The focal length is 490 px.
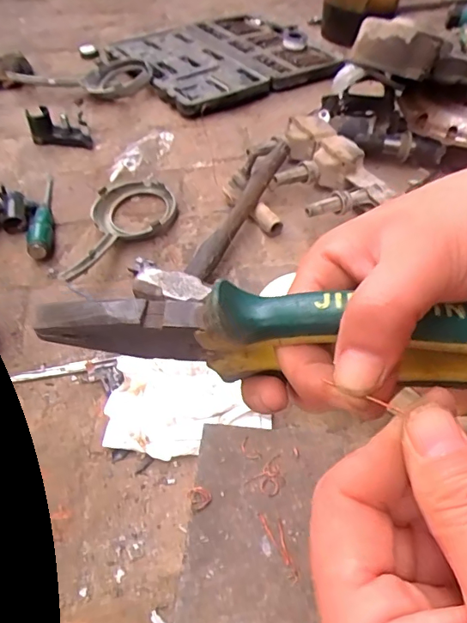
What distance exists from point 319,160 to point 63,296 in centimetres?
40.0

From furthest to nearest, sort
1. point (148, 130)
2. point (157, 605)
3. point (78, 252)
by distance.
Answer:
1. point (148, 130)
2. point (78, 252)
3. point (157, 605)

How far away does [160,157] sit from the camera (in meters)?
0.758

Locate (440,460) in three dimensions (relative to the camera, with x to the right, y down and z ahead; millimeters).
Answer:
(55, 40, 130)

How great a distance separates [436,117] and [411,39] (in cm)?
12.4

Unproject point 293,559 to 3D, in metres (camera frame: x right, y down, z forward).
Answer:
(0.043, 0.178, 0.351)

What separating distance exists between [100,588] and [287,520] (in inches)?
6.19

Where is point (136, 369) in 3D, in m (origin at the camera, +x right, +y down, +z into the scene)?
(-0.098, 0.058, 0.489)

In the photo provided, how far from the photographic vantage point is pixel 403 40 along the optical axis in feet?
2.174

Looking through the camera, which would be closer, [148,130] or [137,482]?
[137,482]

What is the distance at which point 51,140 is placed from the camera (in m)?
0.765

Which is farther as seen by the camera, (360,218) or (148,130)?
(148,130)

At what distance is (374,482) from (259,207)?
548 mm

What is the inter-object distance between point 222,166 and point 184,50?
0.370 meters

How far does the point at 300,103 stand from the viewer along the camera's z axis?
2.942ft

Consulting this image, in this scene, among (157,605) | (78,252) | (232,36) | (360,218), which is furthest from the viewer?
(232,36)

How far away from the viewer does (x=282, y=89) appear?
3.034 ft

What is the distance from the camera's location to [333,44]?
108.5cm

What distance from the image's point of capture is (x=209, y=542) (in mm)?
351

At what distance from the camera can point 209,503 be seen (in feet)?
1.209

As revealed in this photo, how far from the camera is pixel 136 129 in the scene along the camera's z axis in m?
0.812

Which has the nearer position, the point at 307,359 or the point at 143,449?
the point at 307,359

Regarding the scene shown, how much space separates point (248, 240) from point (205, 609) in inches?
17.51
